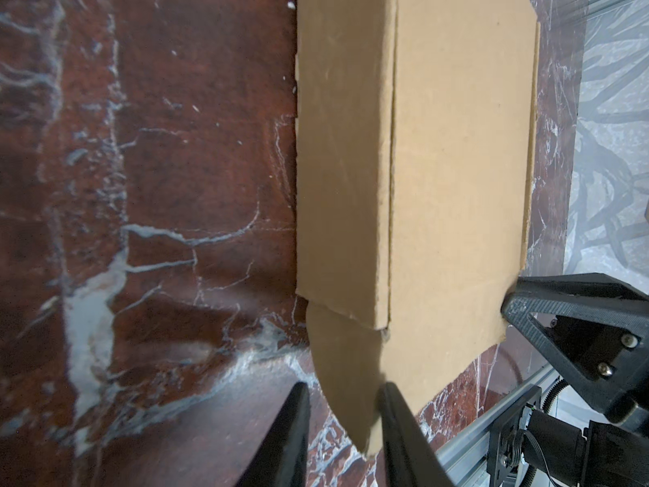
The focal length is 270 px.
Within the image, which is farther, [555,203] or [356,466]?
[555,203]

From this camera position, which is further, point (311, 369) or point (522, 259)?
point (522, 259)

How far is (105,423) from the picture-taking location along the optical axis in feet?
0.29

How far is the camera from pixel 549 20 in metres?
0.36

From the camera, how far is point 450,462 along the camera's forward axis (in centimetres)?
23.8

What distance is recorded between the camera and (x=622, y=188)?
1.670ft

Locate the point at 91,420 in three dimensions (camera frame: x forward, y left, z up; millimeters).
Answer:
(87, 68, -49)

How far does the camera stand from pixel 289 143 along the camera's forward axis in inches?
4.75

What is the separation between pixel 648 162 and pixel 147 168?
0.81 m

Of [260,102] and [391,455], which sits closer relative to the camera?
[391,455]

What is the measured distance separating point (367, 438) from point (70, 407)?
0.297 ft

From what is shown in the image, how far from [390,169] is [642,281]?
71.6 centimetres

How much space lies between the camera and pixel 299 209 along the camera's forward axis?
120 mm

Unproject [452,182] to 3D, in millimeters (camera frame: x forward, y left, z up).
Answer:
(108, -53, 24)

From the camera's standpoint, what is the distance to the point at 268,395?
12.2cm

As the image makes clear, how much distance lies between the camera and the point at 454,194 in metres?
0.11

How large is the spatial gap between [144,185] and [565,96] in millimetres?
641
